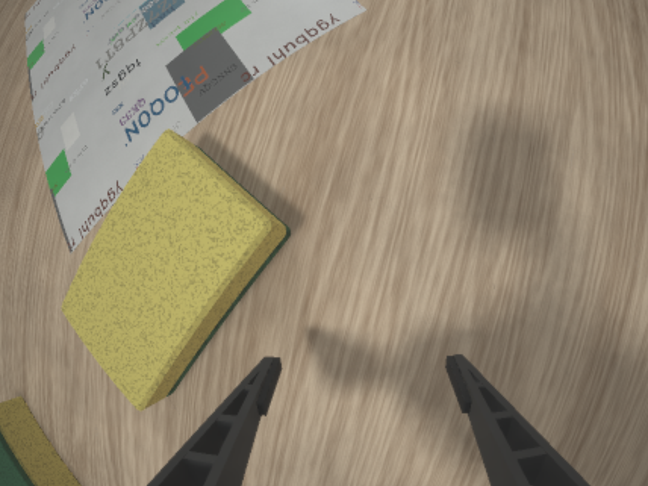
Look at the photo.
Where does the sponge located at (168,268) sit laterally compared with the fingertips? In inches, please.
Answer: 2.9 in left
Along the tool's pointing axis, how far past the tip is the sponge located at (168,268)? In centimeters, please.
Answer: roughly 1.6 cm
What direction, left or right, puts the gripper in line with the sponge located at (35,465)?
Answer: left
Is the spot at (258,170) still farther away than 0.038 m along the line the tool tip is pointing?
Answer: yes
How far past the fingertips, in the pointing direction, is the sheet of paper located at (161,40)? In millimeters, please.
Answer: roughly 87 mm
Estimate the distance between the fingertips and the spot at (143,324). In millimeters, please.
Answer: roughly 90 mm
